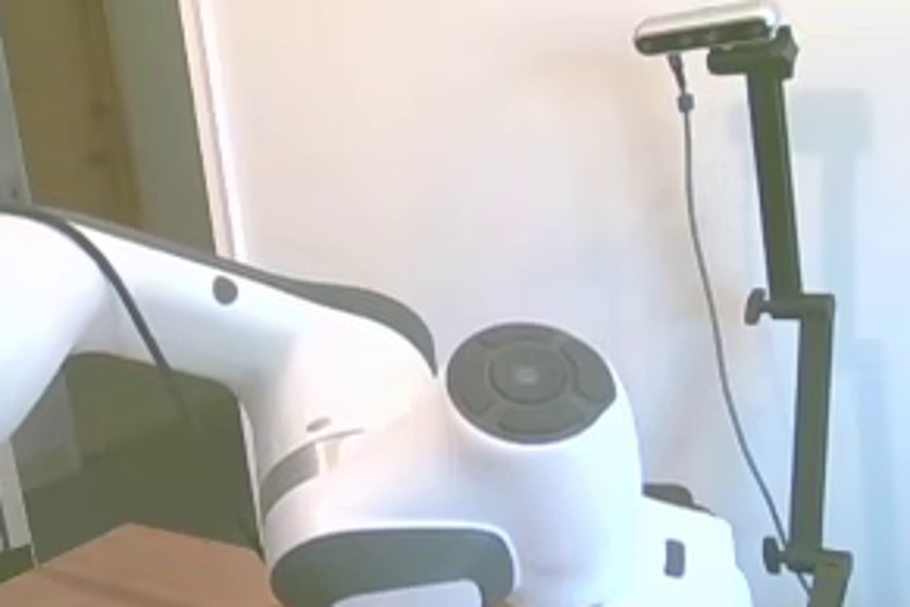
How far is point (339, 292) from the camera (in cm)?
61.1
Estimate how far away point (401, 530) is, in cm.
52.3
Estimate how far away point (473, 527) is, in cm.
52.5
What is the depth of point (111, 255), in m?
0.523
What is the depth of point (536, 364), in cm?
51.6
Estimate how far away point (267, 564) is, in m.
0.551
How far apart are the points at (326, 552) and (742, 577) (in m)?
0.242
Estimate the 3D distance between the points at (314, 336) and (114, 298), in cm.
10.8
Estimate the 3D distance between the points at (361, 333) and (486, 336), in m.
0.085
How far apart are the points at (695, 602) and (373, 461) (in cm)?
18.5
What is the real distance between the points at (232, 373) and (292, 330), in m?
0.039
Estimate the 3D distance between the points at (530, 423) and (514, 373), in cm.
2.6
